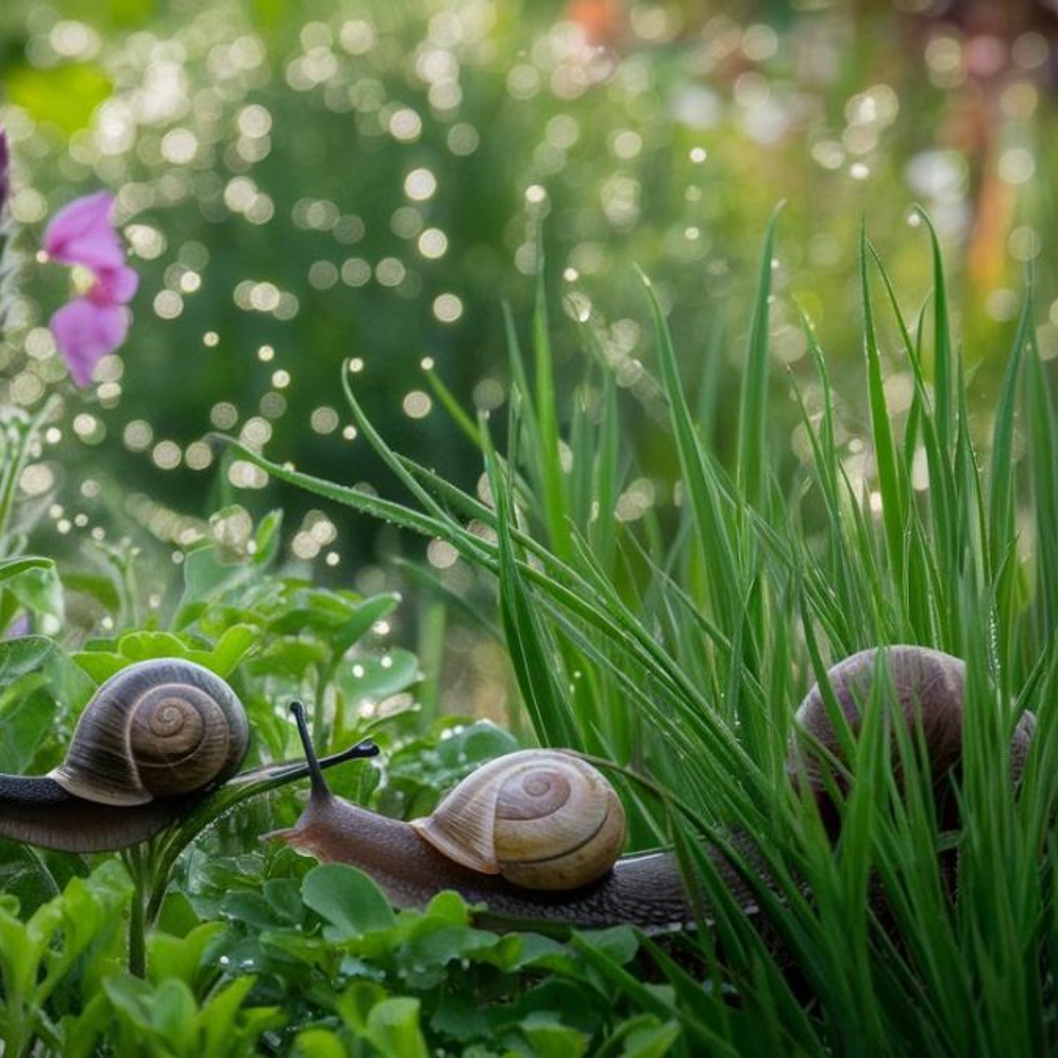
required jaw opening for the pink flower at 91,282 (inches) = 0.6
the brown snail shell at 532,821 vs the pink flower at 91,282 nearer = brown snail shell
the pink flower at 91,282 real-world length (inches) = 1.3
